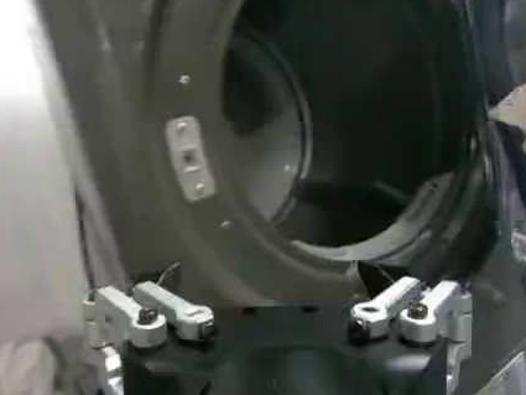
| the latch plate span | 8 cm |
| the latch plate_width | 3 cm |
